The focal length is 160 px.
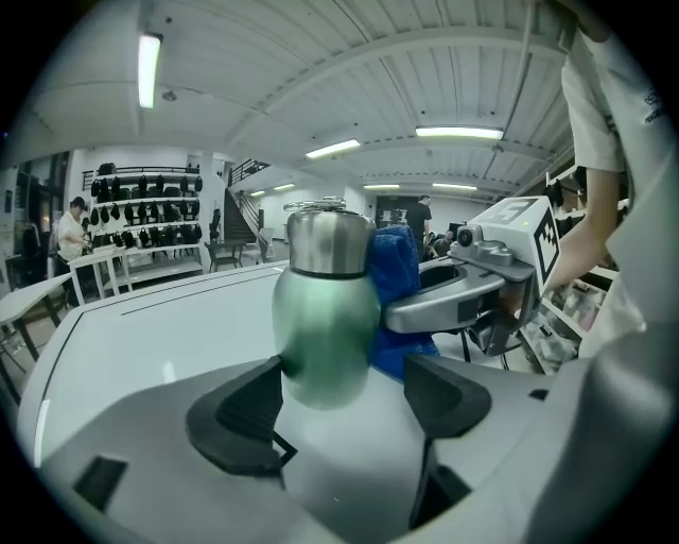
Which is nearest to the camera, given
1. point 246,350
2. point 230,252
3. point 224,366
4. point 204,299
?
point 224,366

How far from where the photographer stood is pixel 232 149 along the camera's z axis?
8.338 ft

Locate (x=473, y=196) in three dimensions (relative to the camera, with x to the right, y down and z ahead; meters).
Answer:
(4.333, -2.642, 4.063)

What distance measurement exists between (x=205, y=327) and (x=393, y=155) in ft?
14.280

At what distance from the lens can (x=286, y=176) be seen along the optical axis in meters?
4.706

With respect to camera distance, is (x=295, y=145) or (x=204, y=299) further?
(x=295, y=145)

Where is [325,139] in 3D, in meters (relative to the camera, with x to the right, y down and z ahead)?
(-0.353, -2.829, 2.715)

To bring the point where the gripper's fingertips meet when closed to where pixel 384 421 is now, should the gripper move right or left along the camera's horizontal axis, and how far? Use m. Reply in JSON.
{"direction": "right", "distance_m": 0.025}

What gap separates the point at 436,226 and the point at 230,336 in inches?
236.90

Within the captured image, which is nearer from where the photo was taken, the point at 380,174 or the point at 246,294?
the point at 246,294

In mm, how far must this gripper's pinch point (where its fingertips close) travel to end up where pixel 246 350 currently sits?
126

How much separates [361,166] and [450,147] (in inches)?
94.15

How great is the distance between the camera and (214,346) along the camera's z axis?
0.146 metres

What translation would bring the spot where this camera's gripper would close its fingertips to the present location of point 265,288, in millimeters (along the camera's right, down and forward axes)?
(-177, -26, 223)

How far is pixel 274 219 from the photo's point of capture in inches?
205.54

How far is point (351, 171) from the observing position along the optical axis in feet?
14.449

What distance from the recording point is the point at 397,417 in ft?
0.323

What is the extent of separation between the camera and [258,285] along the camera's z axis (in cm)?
34.5

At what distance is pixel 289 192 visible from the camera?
4.871 metres

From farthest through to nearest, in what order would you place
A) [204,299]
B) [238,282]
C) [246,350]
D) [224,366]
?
[238,282] → [204,299] → [246,350] → [224,366]

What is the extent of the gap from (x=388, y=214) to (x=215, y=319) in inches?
229.21

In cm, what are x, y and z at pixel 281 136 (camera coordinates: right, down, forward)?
(-123.4, -284.9, 253.3)

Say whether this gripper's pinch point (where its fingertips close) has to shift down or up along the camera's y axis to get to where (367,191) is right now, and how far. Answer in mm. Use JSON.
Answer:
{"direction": "up", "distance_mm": 2955}

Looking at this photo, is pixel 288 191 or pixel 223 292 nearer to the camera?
pixel 223 292

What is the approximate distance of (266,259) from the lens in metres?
2.172

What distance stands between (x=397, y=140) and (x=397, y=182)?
6.418 ft

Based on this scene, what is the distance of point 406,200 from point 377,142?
9.039ft
